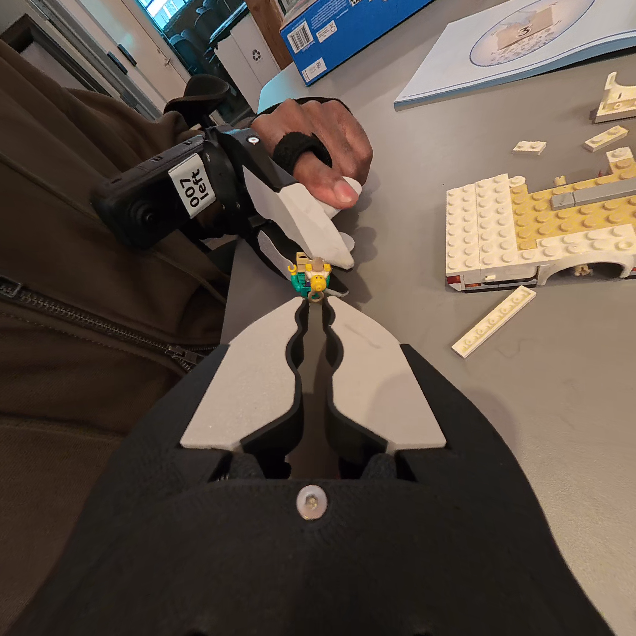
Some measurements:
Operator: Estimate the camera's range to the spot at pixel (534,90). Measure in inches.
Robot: ~7.9 inches
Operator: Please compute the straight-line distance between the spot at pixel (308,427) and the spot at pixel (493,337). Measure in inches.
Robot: ~4.7 inches
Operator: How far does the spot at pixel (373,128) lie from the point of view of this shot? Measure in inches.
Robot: ~11.5 inches
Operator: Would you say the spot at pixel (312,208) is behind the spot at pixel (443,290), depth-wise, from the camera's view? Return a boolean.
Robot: false
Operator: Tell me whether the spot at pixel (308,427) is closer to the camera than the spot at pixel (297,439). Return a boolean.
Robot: false
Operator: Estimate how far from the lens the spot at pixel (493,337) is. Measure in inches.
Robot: ~5.5 inches
